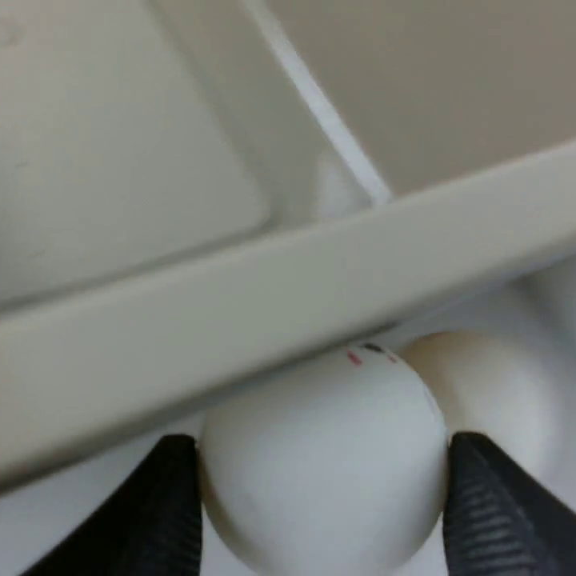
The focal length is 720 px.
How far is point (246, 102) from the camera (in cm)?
21.4
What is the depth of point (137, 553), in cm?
8.1
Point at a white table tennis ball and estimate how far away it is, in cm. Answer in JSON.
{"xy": [324, 446], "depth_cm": 10.3}
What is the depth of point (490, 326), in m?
0.198
